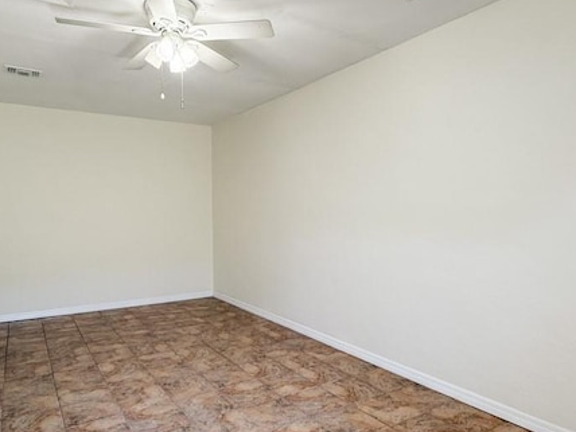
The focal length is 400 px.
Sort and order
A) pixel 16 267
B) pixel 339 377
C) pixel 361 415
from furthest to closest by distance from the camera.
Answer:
1. pixel 16 267
2. pixel 339 377
3. pixel 361 415

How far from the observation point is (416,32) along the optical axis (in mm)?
3057

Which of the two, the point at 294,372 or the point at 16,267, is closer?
the point at 294,372

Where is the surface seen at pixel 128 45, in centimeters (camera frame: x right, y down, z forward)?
(-121, -127, 305)

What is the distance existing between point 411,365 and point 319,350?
0.91 metres

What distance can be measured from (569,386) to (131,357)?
10.7 ft

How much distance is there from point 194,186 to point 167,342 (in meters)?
2.58

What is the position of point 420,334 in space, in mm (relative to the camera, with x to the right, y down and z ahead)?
(1005, 917, 3117)

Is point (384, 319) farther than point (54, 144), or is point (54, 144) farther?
point (54, 144)

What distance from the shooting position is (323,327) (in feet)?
13.2

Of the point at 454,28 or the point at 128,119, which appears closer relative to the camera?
the point at 454,28

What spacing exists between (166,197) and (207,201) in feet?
2.10

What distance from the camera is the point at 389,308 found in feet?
11.0

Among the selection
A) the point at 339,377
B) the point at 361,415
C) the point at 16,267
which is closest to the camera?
the point at 361,415

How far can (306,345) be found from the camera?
393 cm

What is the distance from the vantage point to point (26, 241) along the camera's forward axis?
183 inches

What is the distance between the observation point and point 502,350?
2.63 meters

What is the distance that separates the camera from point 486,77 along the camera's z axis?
2.74m

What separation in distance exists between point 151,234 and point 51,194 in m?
1.34

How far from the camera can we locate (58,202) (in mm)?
4851

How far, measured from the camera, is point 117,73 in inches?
143

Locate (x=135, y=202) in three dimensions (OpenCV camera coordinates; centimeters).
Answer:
(-209, -17, 538)

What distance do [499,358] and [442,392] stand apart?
53 cm
